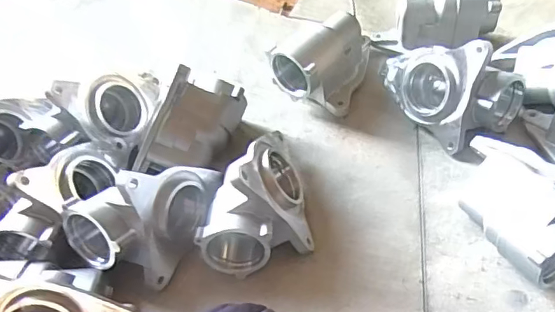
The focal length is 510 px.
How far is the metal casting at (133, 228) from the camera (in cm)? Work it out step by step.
Edge pixels: (63, 222), (206, 222)
Physical size: about 16.0 cm
Apparent size = 206 - 63 = 143 px
Depth = focal length * physical size / apparent size = 510 * 16.0 / 143 = 57.1 cm
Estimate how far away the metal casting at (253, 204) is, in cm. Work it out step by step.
Edge pixels: (259, 136), (303, 254)
Physical size: about 14.2 cm
Apparent size = sqrt((303 - 259)^2 + (254 - 136)^2) = 126 px
Depth = focal length * physical size / apparent size = 510 * 14.2 / 126 = 57.5 cm
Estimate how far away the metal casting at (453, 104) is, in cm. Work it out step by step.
Edge pixels: (419, 48), (497, 132)
Physical size: about 15.0 cm
Apparent size = sqrt((497 - 419)^2 + (132 - 48)^2) = 115 px
Depth = focal length * physical size / apparent size = 510 * 15.0 / 115 = 66.5 cm
